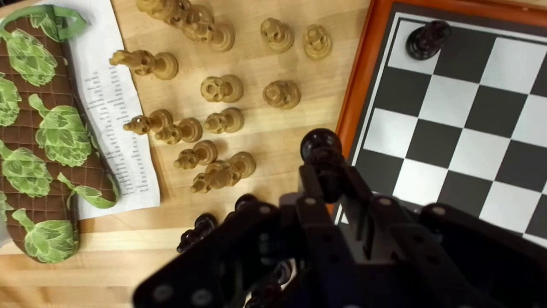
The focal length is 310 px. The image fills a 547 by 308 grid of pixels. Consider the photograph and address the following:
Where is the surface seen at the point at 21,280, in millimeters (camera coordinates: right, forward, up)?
(-382, 476, -192)

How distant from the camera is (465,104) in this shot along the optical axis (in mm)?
281

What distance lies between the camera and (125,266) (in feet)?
1.398

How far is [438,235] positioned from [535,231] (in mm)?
253

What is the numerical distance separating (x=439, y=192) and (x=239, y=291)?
26.0cm

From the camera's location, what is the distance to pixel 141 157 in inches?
15.23

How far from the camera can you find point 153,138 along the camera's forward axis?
1.251 feet

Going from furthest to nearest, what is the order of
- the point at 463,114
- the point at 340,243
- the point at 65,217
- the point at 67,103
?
1. the point at 65,217
2. the point at 67,103
3. the point at 463,114
4. the point at 340,243

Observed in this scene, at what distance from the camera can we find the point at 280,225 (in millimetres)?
119

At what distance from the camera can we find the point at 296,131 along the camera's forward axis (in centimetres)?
34.0

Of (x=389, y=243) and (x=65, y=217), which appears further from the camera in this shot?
(x=65, y=217)

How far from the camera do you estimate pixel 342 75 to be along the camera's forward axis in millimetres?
319

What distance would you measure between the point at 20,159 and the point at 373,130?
43.1 cm

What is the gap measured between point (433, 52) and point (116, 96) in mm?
344

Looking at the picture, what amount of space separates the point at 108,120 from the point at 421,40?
35.4 cm

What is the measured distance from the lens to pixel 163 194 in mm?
392

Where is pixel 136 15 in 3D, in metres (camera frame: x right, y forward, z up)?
(-0.158, 0.360, 0.160)

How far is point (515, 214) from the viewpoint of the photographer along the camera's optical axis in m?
0.288

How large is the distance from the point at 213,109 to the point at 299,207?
25.9cm

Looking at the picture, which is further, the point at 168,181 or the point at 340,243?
the point at 168,181

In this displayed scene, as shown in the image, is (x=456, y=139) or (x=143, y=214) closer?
(x=456, y=139)

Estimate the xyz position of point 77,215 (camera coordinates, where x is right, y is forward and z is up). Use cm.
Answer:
(-26.6, 42.6, -8.3)

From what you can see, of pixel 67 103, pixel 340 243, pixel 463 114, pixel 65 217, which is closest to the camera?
pixel 340 243
